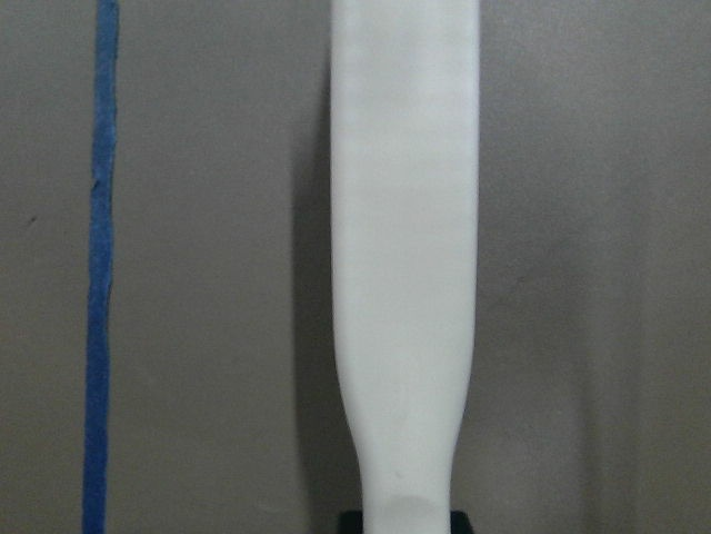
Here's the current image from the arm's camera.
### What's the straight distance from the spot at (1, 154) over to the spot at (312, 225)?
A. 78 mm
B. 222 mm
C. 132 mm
C

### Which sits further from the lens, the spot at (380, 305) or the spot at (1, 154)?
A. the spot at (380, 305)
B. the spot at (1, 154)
B

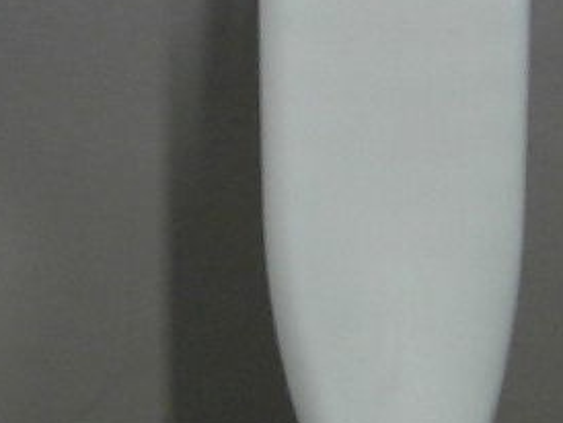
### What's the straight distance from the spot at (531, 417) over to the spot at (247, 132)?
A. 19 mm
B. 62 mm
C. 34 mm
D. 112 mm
D

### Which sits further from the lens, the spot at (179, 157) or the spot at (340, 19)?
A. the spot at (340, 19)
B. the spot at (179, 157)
B

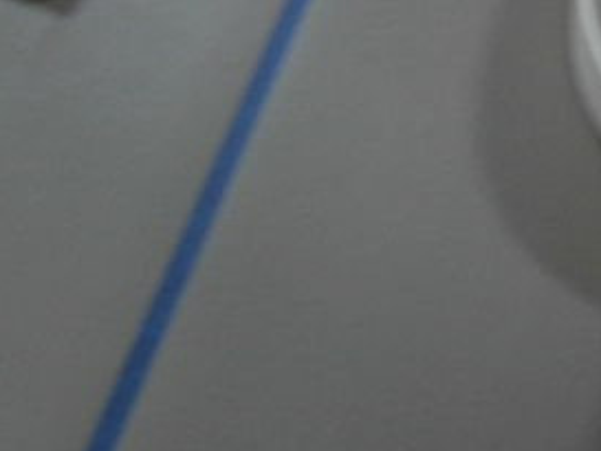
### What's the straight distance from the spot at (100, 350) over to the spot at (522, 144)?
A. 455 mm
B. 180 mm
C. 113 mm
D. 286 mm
B

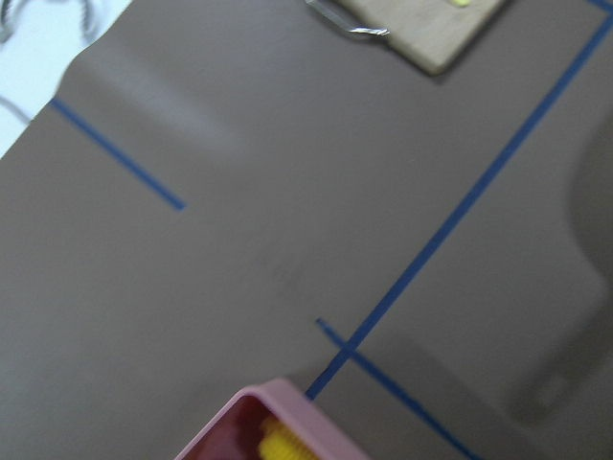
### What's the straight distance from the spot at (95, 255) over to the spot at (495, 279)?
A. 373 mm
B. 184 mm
A

